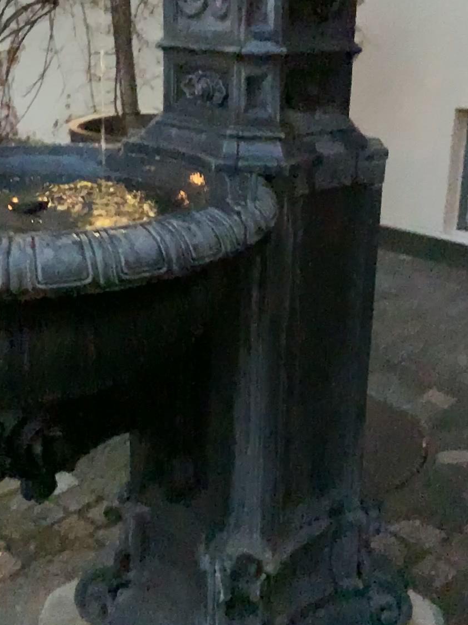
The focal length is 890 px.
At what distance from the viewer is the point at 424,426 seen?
2.61 meters

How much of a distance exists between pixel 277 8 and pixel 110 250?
511mm

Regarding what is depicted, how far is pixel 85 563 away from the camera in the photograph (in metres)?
1.93

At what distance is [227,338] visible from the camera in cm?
131

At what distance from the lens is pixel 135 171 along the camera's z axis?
1.33 m

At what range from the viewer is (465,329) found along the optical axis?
328 cm

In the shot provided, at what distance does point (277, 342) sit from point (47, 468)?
0.39 m

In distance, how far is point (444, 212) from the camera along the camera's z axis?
4045 mm

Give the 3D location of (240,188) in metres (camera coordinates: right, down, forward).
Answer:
(0.01, -0.16, 1.13)

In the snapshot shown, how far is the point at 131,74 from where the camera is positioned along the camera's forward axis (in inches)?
99.3

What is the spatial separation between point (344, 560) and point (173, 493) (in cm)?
35

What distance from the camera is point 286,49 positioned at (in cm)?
125

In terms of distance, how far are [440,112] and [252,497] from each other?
288 cm

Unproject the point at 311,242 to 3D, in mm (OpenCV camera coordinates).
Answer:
(120, -109, 1375)

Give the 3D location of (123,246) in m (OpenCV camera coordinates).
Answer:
(-0.11, -0.07, 0.92)

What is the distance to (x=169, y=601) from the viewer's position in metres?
1.60
